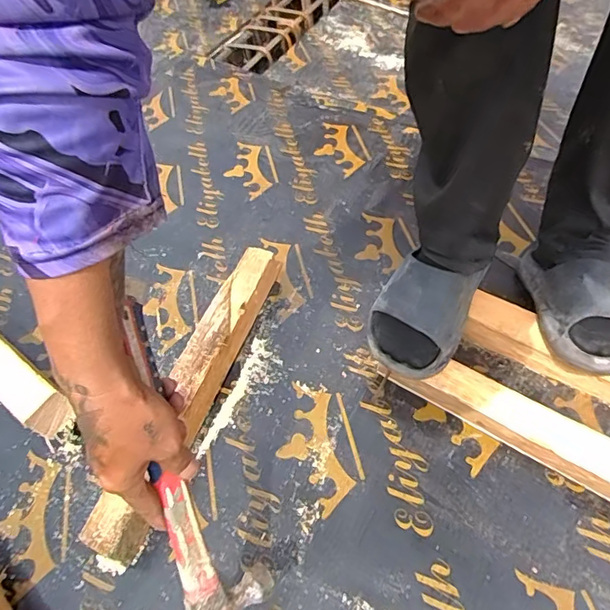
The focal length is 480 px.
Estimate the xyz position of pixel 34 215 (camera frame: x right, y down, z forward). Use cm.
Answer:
(-13.5, -4.5, 24.0)

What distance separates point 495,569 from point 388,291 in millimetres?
326

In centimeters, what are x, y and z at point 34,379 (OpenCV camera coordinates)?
(-34.0, 9.4, 60.6)

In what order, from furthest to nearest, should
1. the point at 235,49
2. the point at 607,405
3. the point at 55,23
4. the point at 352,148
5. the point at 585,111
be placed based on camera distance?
the point at 235,49, the point at 352,148, the point at 607,405, the point at 585,111, the point at 55,23

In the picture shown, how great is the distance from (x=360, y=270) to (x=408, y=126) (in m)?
0.368

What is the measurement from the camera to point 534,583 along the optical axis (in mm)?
492

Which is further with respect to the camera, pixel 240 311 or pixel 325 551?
pixel 240 311

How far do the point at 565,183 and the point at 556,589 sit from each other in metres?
0.442

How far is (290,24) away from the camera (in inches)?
53.06

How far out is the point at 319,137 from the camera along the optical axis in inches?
37.83

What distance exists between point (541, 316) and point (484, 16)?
0.379 m

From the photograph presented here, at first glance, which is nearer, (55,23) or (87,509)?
(55,23)

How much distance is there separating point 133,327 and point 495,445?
17.51 inches

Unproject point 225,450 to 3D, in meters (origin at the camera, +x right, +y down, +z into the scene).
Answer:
(-0.101, 0.185, 0.614)

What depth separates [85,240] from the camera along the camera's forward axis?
0.256 meters

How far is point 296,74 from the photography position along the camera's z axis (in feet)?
3.876

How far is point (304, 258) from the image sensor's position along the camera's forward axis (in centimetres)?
77.7

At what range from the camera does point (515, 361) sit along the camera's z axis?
626mm

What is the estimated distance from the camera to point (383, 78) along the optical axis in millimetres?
1116

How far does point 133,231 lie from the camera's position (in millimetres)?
280

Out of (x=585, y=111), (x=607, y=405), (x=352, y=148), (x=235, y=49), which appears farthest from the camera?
(x=235, y=49)

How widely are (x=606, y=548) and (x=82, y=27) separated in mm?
626

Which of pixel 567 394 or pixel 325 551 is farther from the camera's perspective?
pixel 567 394
